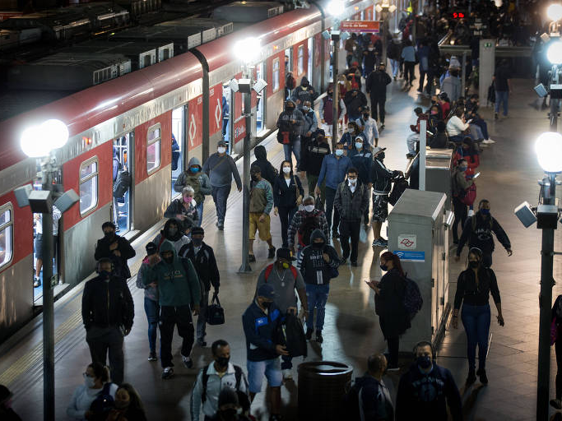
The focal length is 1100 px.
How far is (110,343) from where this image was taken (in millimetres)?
11490

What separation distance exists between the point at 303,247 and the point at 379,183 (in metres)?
3.11

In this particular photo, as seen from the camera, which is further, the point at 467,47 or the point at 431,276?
the point at 467,47

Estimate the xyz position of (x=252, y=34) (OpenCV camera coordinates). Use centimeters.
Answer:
(-69, -420, 2614)

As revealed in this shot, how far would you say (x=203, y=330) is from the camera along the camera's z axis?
13624 millimetres

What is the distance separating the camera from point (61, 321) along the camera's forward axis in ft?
47.3

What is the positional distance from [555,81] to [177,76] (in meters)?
6.82

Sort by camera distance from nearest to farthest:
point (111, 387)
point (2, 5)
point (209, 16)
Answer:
point (111, 387) → point (209, 16) → point (2, 5)

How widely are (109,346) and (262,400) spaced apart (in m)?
1.76

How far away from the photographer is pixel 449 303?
15612 mm

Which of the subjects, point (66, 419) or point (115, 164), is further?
point (115, 164)

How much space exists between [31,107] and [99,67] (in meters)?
2.46

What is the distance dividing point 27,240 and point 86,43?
22.5 ft

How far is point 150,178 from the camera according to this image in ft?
61.9

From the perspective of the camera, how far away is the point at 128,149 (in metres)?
17.9

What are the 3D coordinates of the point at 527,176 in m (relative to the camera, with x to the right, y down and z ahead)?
(5.51, -0.76, 24.60)

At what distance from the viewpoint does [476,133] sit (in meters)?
23.7

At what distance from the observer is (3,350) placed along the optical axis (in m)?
13.1

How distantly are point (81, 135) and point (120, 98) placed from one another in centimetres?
166

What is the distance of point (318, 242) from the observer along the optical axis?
524 inches

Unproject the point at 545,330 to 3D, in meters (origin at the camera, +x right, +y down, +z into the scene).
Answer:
(2.57, 1.17, 10.64)

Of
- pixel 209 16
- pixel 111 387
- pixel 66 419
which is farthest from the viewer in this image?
pixel 209 16

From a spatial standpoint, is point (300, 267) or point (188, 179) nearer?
point (300, 267)
